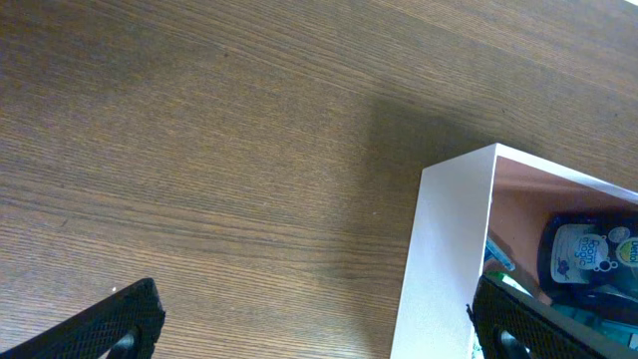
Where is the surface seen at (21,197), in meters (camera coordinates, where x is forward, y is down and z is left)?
(0.226, 0.013, 0.211)

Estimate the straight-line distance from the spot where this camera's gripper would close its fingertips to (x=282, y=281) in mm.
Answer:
175

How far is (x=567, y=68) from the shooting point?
38.7 centimetres

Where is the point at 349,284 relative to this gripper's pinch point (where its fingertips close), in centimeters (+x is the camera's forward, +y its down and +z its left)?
(17.9, 5.5, -2.6)

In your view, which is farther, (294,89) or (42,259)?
(294,89)

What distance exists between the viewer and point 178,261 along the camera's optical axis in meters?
0.244

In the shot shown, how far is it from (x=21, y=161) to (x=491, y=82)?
43.2 centimetres

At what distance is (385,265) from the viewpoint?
0.936 feet

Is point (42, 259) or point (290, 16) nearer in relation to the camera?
point (42, 259)

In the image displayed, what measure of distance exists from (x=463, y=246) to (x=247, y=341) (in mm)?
175

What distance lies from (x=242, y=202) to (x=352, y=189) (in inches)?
3.78

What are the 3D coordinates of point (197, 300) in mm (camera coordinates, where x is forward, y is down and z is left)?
(243, 91, 92)

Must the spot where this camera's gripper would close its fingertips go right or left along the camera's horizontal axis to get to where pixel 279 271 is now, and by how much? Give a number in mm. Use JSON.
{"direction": "left", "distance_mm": 32}

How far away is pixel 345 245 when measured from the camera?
279 mm

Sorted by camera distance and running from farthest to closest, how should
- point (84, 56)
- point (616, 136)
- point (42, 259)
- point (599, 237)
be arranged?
1. point (616, 136)
2. point (599, 237)
3. point (84, 56)
4. point (42, 259)

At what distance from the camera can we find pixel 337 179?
0.288 metres

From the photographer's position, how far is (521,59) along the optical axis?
0.371 meters

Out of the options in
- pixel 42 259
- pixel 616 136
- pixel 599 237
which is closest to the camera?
pixel 42 259

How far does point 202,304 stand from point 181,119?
0.147m

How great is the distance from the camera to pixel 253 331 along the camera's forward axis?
0.817 ft

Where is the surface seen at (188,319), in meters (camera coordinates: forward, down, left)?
(0.239, 0.104, 0.098)

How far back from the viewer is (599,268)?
0.265 meters

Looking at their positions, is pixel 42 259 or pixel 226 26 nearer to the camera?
pixel 42 259

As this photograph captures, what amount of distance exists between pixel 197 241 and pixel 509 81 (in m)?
0.364

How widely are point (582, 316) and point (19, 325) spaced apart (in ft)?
1.456

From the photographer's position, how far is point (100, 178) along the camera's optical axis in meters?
0.240

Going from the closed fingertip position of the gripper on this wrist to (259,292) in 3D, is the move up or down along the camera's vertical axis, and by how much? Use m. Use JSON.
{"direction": "down", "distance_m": 0.055}
